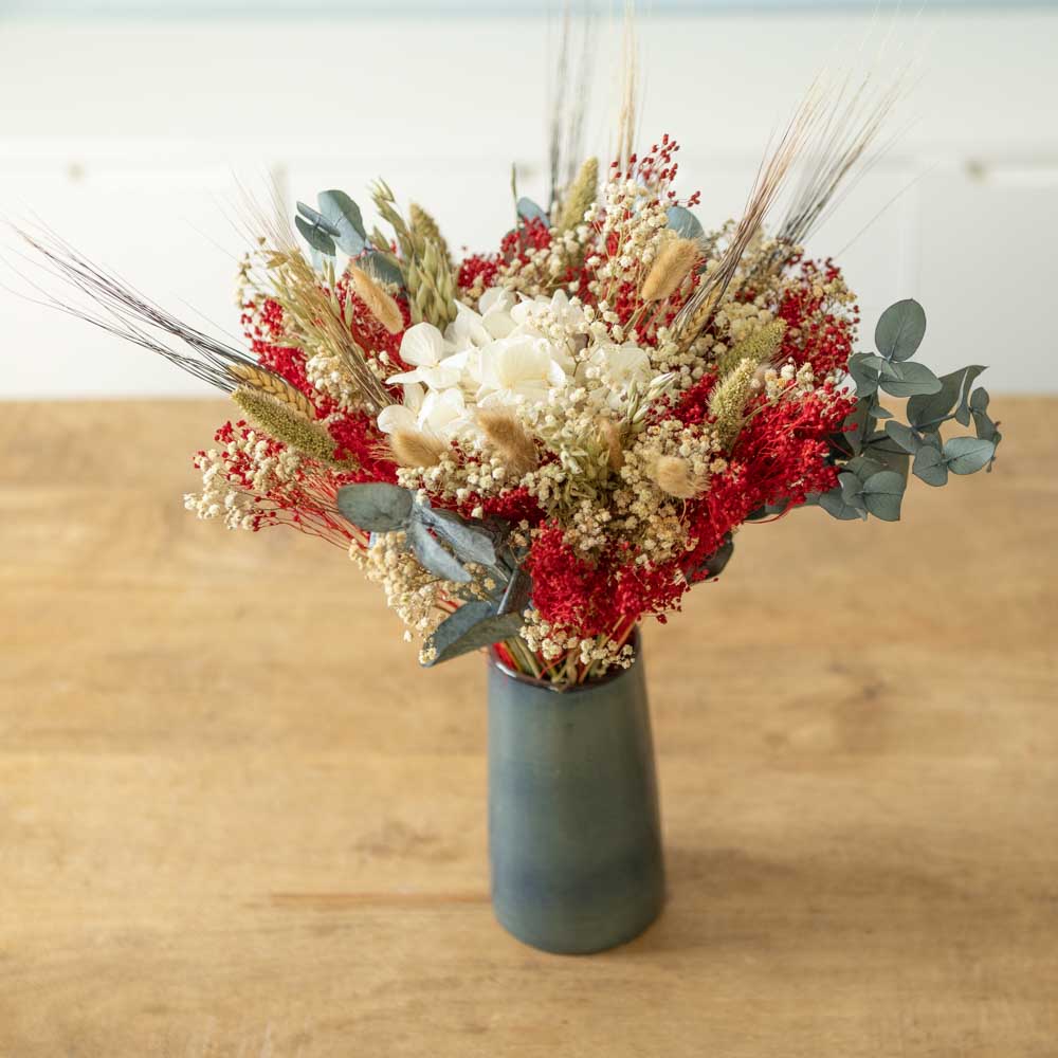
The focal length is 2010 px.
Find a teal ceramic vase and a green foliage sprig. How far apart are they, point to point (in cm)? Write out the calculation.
Teal ceramic vase: pixel (573, 809), depth ~ 106.6 cm
Green foliage sprig: pixel (909, 439), depth ~ 93.9 cm
Offset in the image plane ~ 24.6 cm
Depth offset = 106.6 - 93.9 = 12.7 cm
Distance = sqrt(offset in the image plane**2 + depth offset**2) = sqrt(24.6**2 + 12.7**2) = 27.7 cm
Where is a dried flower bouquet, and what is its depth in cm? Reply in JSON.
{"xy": [563, 397], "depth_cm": 87.8}
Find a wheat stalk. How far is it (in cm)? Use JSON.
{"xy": [749, 221], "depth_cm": 91.1}
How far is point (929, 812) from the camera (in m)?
1.21
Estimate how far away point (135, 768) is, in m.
1.27
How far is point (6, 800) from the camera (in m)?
1.25
